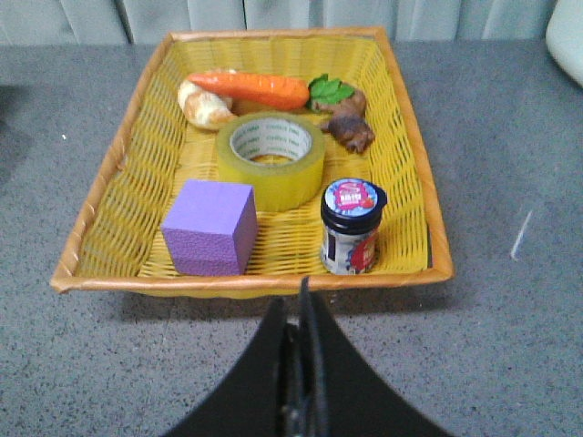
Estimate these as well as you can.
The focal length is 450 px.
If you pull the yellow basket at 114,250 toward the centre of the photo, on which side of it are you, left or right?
Right.
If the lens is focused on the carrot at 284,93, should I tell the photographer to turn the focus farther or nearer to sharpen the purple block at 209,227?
Nearer.
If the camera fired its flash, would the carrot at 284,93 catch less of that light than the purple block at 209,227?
Yes.
